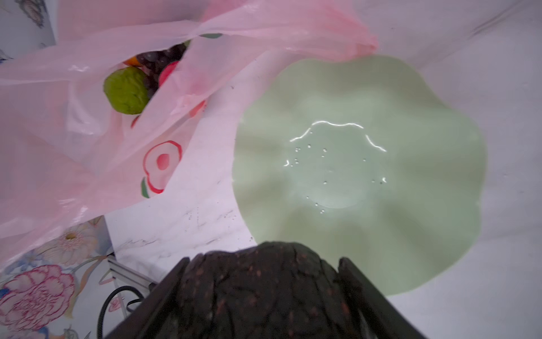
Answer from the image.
Q: Quick one: the pale green scalloped dish at (x=360, y=163) or the green fruit at (x=125, y=91), which is farther out from the camera?
A: green fruit
Q: Quick check: width of the green fruit at (x=125, y=91) (centimetres)? Just the number.
A: 6.5
